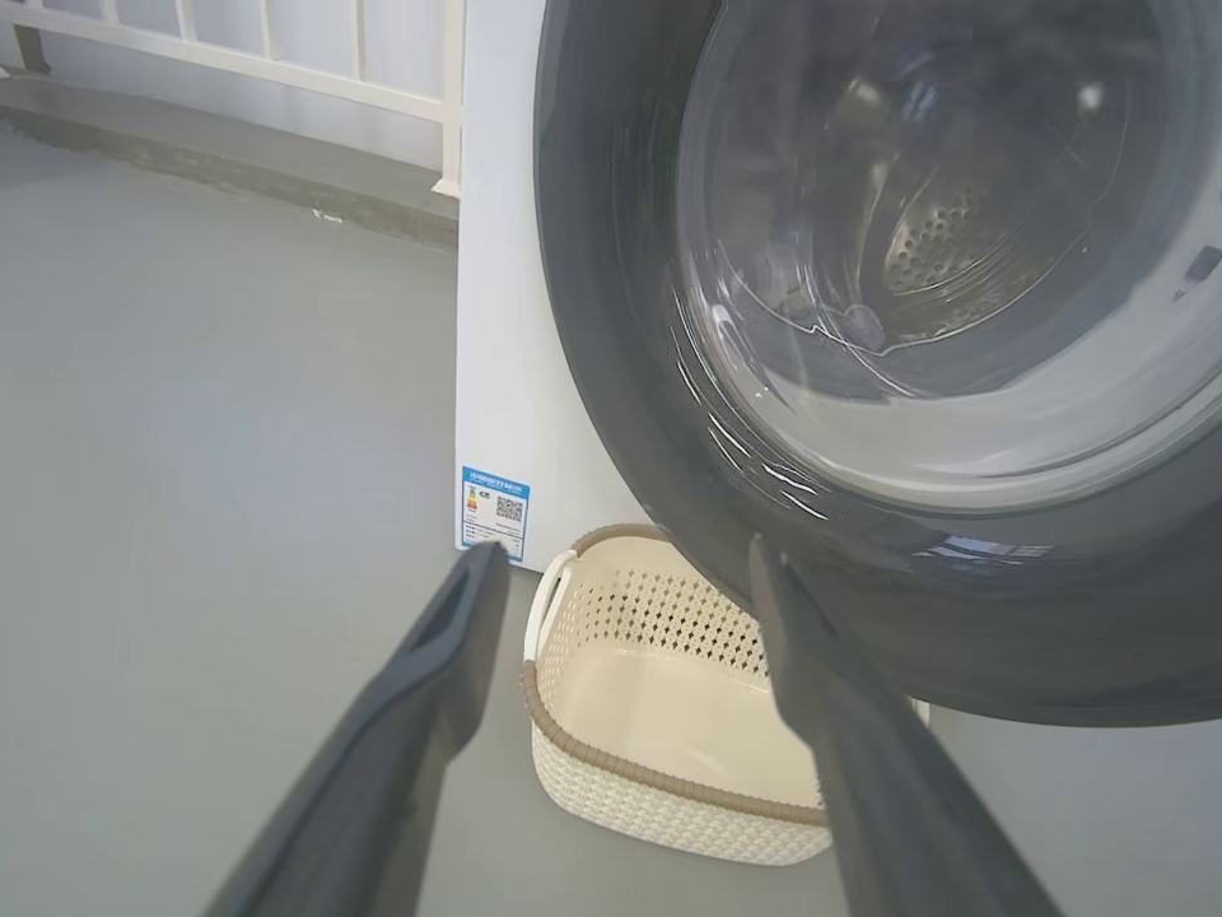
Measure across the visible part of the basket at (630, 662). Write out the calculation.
Actual size ~ 23.8 cm
Edges: (580, 539), (711, 857)
Size in pixels = sqrt((711 - 580)**2 + (857 - 539)**2) = 344 px
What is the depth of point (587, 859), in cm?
43.4
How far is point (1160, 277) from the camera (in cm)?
37.9
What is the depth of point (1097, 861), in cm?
50.2
